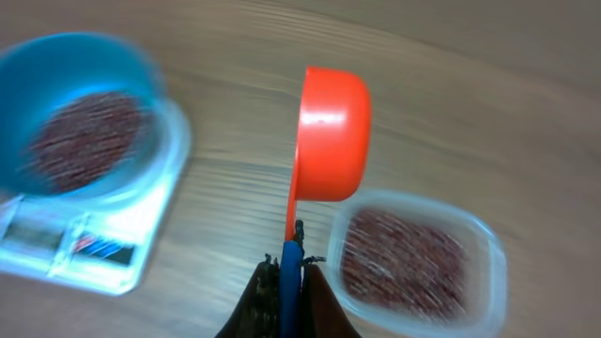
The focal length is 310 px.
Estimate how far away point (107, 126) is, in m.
0.325
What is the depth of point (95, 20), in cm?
43.2
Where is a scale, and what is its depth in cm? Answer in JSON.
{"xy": [78, 238], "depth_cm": 31.2}
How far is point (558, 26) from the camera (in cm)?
48.6
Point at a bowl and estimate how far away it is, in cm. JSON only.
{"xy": [420, 210], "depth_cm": 31.9}
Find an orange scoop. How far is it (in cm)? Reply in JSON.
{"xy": [334, 118], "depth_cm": 10.8}
